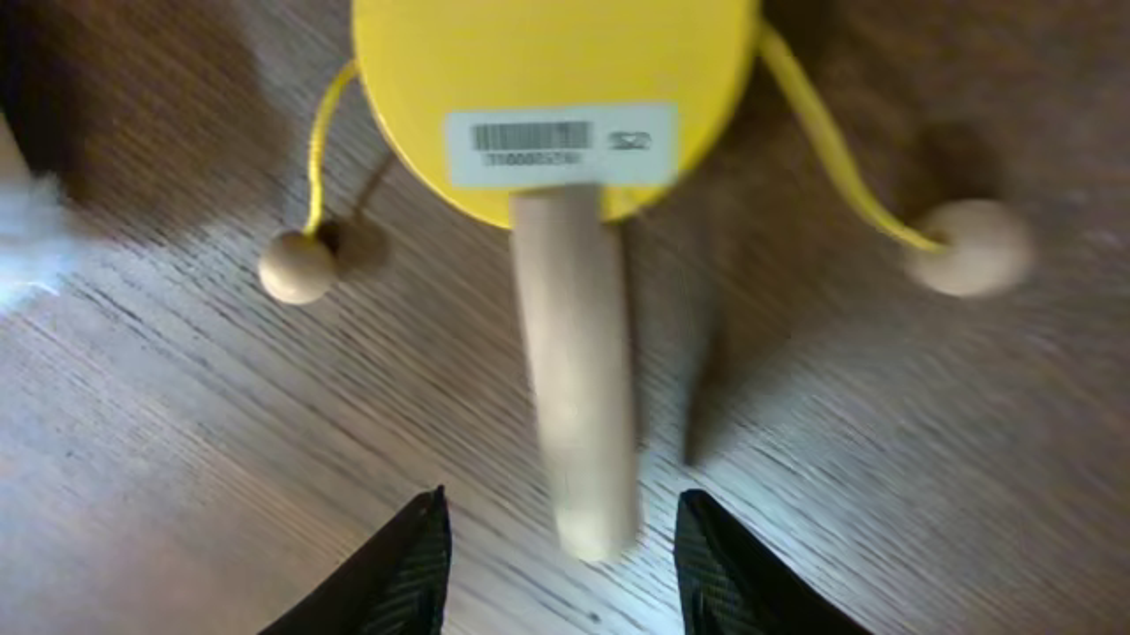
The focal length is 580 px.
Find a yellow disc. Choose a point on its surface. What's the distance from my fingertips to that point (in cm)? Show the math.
Where the fingertips would meet: pixel (561, 522), depth: about 9.5 cm
Yellow disc: pixel (562, 62), depth: about 6.9 cm
Ahead = object depth - fingertip depth = 6.9 - 9.5 = -2.6 cm
Right of the fingertips: about 0.0 cm
Down from the fingertips: about -6.5 cm
Straight-line distance = sqrt(ahead^2 + right^2 + down^2) = sqrt((-2.6)^2 + 0.0^2 + (-6.5)^2) = 7.0 cm
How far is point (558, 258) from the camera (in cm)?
7.9
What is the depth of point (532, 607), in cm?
12.8
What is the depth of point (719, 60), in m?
0.07
